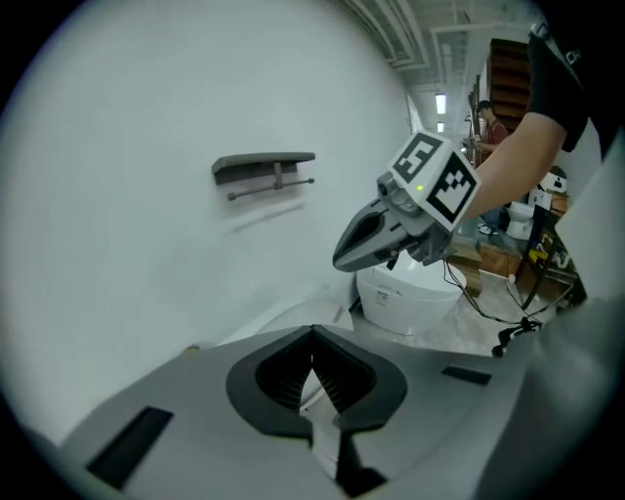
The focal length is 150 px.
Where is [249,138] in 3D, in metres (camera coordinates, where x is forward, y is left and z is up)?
(0.345, 0.181, 0.325)

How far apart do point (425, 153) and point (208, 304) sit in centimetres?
54.8

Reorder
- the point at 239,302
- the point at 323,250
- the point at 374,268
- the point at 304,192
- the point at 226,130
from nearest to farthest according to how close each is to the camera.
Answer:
the point at 226,130 < the point at 239,302 < the point at 304,192 < the point at 323,250 < the point at 374,268

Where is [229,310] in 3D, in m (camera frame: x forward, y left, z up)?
(0.417, 0.266, -0.190)

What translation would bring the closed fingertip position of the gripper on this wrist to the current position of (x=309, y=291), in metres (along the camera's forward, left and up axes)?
(0.576, 0.023, -0.141)

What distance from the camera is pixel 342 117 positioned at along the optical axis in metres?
0.60

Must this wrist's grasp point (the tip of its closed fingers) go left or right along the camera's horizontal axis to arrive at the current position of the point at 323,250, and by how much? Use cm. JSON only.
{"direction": "right", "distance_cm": 4.7}

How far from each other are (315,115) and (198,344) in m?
0.94

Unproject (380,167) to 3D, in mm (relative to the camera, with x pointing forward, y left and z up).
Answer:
(1021, -541, 663)

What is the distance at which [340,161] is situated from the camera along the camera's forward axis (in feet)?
2.15

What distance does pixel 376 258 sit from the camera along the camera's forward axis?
0.17 meters

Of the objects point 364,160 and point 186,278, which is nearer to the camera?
point 186,278

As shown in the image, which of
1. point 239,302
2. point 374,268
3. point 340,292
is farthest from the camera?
point 340,292

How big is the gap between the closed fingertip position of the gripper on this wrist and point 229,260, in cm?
37.6

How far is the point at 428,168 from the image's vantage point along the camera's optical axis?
0.335 ft

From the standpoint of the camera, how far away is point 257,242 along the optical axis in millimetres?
448

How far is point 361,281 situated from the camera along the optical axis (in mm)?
910

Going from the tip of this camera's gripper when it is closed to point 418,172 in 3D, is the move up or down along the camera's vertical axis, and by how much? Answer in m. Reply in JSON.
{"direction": "up", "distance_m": 0.128}

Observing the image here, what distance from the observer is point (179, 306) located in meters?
0.30

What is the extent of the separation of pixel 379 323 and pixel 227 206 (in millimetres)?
1142

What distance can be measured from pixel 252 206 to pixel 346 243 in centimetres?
32.3

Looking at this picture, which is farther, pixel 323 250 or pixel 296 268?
pixel 323 250

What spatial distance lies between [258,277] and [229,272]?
3.94 inches

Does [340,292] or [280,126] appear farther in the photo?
[340,292]

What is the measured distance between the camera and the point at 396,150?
130.6cm

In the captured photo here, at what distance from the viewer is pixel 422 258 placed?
0.18 m

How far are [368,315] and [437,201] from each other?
1.10 meters
